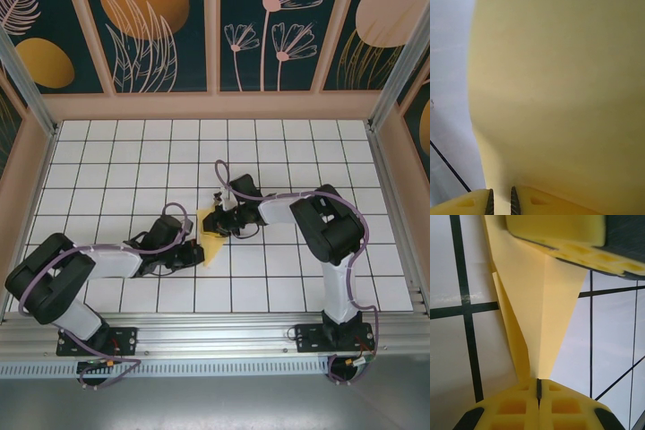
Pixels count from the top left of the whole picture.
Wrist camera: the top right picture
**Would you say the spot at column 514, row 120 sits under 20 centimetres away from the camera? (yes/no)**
Yes.

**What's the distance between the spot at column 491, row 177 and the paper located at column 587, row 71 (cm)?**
It's about 6.0 centimetres.

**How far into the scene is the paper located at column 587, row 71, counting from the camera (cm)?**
The depth is 6.2 centimetres.

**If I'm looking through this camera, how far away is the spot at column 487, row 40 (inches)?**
The depth is 3.3 inches.

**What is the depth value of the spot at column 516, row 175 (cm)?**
I'd say 9.0 centimetres.

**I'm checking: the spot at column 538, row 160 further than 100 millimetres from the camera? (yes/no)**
No.

